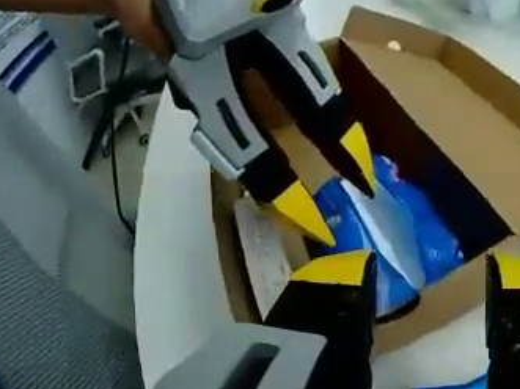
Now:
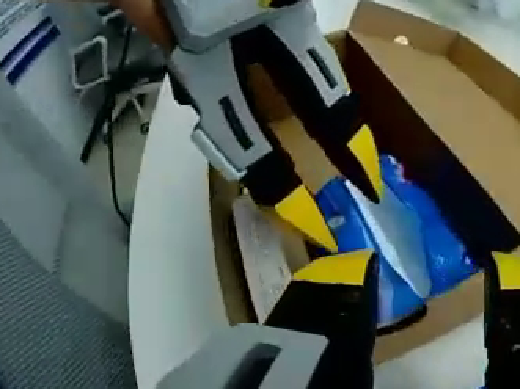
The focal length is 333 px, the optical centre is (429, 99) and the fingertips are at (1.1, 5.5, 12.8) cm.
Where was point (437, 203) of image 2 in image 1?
[429, 200]
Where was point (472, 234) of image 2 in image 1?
[464, 229]
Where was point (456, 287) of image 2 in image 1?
[447, 277]
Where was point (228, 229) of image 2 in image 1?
[231, 229]
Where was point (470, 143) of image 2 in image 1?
[460, 141]
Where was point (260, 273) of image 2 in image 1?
[261, 271]
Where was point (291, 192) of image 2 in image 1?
[288, 187]
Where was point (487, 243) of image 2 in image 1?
[479, 237]
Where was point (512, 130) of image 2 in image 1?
[503, 129]
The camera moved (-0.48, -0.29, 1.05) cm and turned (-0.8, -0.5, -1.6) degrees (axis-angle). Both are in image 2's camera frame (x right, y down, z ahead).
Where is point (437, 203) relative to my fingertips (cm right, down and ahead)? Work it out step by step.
Same point in image 1: (429, 200)
Lens distortion: small
Corrected for the turn = (429, 200) rotated by (0.8, 0.5, 1.6) degrees = (429, 195)
Parallax in x = 429 - 437 = -8 px, too small to triangulate
Depth ≈ 22.0 cm
Right of the camera ≈ 0.5 cm
Down from the camera ≈ 7.2 cm
Offset = (right, down, depth) - fingertips = (0.5, 7.2, 22.0) - (1.1, 5.5, 12.8) = (-0.6, 1.7, 9.2) cm
Would closing now pinch that exact spot? no
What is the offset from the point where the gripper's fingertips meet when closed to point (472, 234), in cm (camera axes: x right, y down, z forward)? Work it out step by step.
Same point in image 1: (464, 229)
Lens distortion: too large to triangulate
Depth ≈ 19.7 cm
Right of the camera ≈ 2.7 cm
Down from the camera ≈ 8.6 cm
Offset = (right, down, depth) - fingertips = (2.7, 8.6, 19.7) - (1.1, 5.5, 12.8) = (1.6, 3.1, 6.9) cm
Would closing now pinch that exact spot? no
